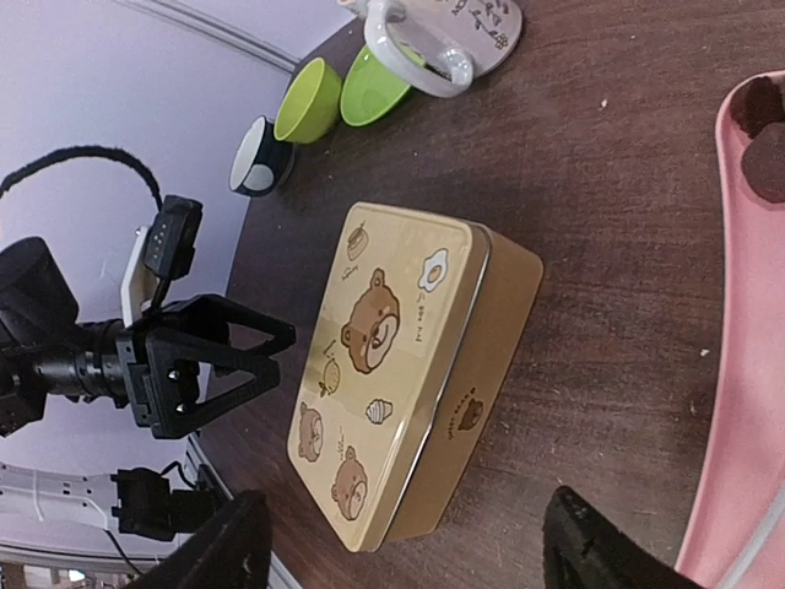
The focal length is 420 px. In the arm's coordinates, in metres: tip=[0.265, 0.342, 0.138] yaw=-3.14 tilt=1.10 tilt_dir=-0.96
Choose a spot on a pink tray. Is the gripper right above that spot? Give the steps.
Pink tray: at (718, 509)
Going straight down, the gripper lands at: (603, 474)
Error right in the image ≈ 0.055 m
Error up in the image ≈ -0.023 m
Image right, in the arm's axes = (cos(yaw), sin(yaw)) = (cos(-3.14), sin(-3.14)) = (-1.000, -0.002)
Image up, in the arm's axes = (-sin(yaw), cos(yaw)) = (0.002, -1.000)
Move = error right * image right + error up * image up = 0.055 * (-1.000, -0.002) + (-0.023) * (0.002, -1.000) = (-0.055, 0.023) m
Goal = tip + move = (0.265, 0.342) + (-0.055, 0.023) = (0.210, 0.365) m
Distance to move = sqrt((-0.055)^2 + 0.023^2) = 0.060 m
Lined up (within 0.02 m)? 0.060 >= 0.02, so no
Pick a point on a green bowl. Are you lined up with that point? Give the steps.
Green bowl: at (307, 117)
Going straight down, the gripper lands at: (603, 474)
Error right in the image ≈ -0.219 m
Error up in the image ≈ 0.359 m
Image right, in the arm's axes = (cos(yaw), sin(yaw)) = (cos(-3.14), sin(-3.14)) = (-1.000, -0.002)
Image up, in the arm's axes = (-sin(yaw), cos(yaw)) = (0.002, -1.000)
Move = error right * image right + error up * image up = -0.219 * (-1.000, -0.002) + 0.359 * (0.002, -1.000) = (0.220, -0.359) m
Goal = tip + move = (0.265, 0.342) + (0.220, -0.359) = (0.485, -0.017) m
Distance to move = sqrt(0.220^2 + (-0.359)^2) = 0.421 m
Lined up (within 0.02 m)? 0.421 >= 0.02, so no
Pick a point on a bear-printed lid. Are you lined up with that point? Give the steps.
Bear-printed lid: at (407, 266)
Going straight down, the gripper lands at: (603, 474)
Error right in the image ≈ -0.062 m
Error up in the image ≈ 0.110 m
Image right, in the arm's axes = (cos(yaw), sin(yaw)) = (cos(-3.14), sin(-3.14)) = (-1.000, -0.002)
Image up, in the arm's axes = (-sin(yaw), cos(yaw)) = (0.002, -1.000)
Move = error right * image right + error up * image up = -0.062 * (-1.000, -0.002) + 0.110 * (0.002, -1.000) = (0.062, -0.110) m
Goal = tip + move = (0.265, 0.342) + (0.062, -0.110) = (0.327, 0.232) m
Distance to move = sqrt(0.062^2 + (-0.110)^2) = 0.126 m
Lined up (within 0.02 m)? 0.126 >= 0.02, so no
